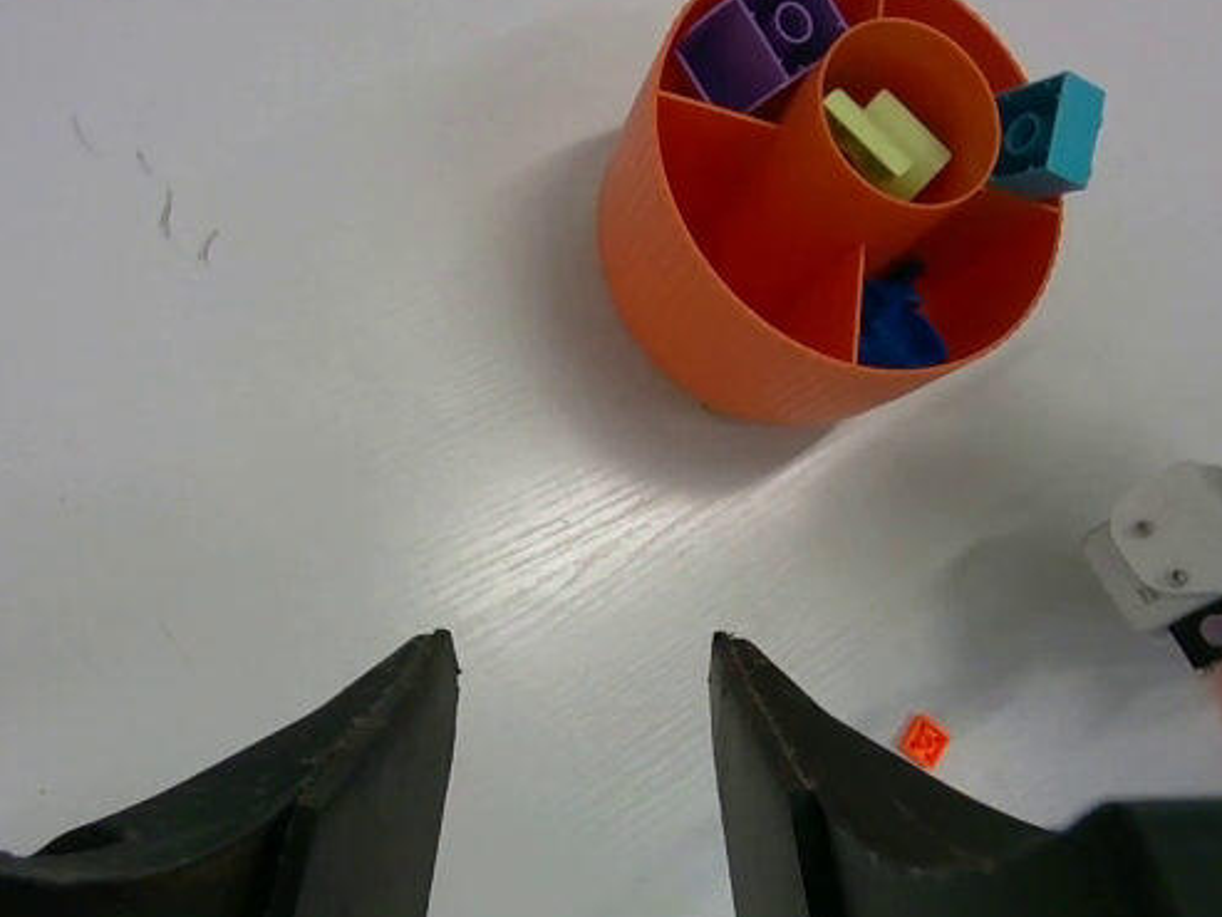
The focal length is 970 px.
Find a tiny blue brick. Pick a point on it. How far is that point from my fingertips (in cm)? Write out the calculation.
Where the fingertips would meet: at (576, 660), depth ≈ 14.9 cm
Tiny blue brick: at (1049, 117), depth ≈ 30.4 cm
Ahead = object depth - fingertip depth = 30.4 - 14.9 = 15.5 cm
Right of the fingertips ≈ 14.2 cm
Down from the fingertips ≈ -15.1 cm
Distance = √(ahead² + right² + down²) = √(15.5² + 14.2² + (-15.1)²) = 25.9 cm
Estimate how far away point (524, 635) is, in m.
0.352
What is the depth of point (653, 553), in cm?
37.0
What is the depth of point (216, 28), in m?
0.355
